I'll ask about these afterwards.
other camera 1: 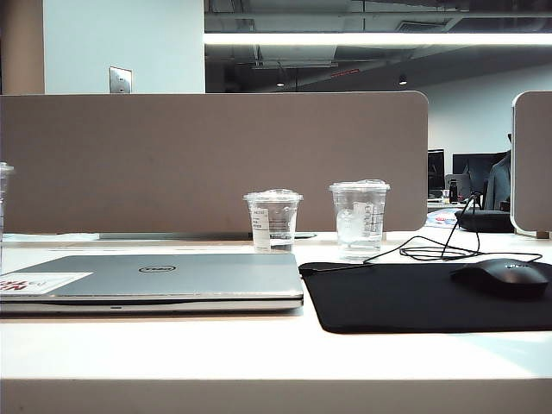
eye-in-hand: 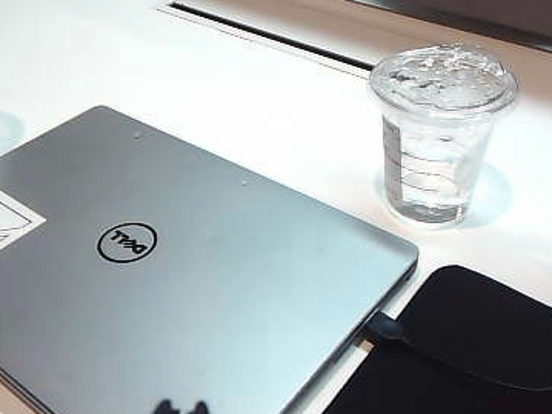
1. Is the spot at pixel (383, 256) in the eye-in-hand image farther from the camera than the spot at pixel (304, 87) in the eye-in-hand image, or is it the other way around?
spot at pixel (304, 87) in the eye-in-hand image
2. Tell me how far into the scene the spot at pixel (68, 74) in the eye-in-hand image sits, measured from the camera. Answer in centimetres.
70.8
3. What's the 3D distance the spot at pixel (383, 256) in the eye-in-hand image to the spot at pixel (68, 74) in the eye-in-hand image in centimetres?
41.4
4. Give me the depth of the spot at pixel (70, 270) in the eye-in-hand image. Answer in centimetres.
45.2
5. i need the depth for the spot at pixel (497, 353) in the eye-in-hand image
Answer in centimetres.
41.5
